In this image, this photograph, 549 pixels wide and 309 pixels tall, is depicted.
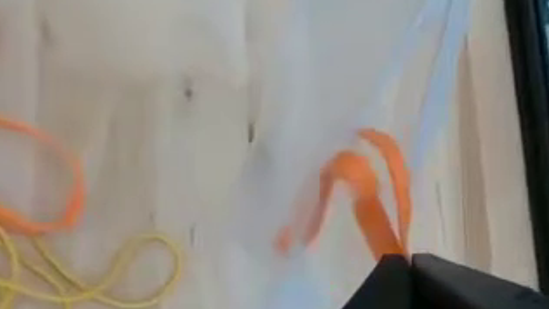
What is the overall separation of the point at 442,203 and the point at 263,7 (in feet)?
0.50

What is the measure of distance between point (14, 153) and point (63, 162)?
0.01m

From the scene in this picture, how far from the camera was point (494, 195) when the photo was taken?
35.6 cm

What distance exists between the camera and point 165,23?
247mm

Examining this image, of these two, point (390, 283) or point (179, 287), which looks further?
point (179, 287)

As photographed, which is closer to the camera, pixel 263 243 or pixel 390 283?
pixel 390 283

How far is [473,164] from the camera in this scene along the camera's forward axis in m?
0.35

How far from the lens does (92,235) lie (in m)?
0.21

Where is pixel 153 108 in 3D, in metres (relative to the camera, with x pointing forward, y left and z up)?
(0.236, 0.048, 0.018)

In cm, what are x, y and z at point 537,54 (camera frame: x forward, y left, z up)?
(39.1, -19.2, 7.3)

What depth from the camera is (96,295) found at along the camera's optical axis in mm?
209

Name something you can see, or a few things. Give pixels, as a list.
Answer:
- orange band (383, 233)

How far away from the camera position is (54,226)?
20.7 cm

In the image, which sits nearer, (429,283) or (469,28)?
(429,283)

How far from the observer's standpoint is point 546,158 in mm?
375

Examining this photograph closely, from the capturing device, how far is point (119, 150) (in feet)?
0.74

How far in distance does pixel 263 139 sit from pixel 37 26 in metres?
0.10

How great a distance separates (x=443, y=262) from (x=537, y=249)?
12.49 inches
